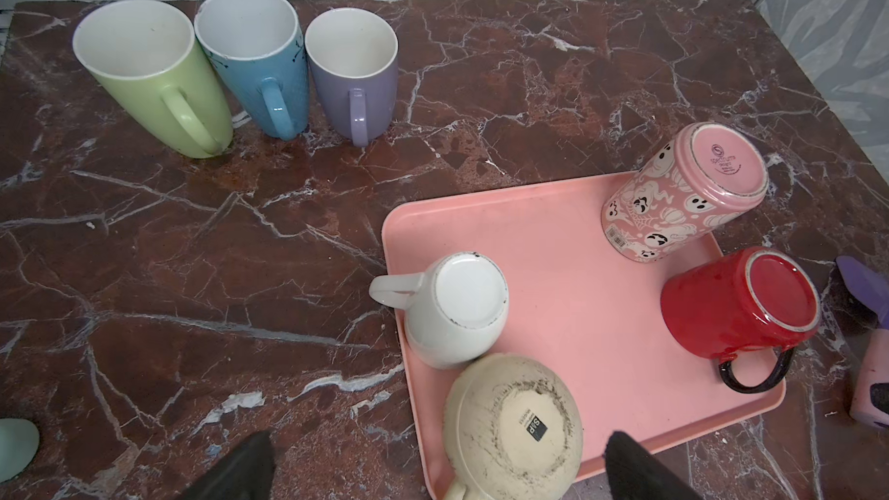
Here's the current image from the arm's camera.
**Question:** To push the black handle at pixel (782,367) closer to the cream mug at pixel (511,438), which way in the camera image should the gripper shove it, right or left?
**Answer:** left

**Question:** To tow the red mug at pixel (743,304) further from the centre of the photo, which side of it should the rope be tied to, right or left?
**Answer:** right

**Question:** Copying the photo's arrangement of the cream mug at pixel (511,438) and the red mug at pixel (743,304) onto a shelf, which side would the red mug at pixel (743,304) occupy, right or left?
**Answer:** right

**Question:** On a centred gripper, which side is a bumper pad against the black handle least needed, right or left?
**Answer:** left

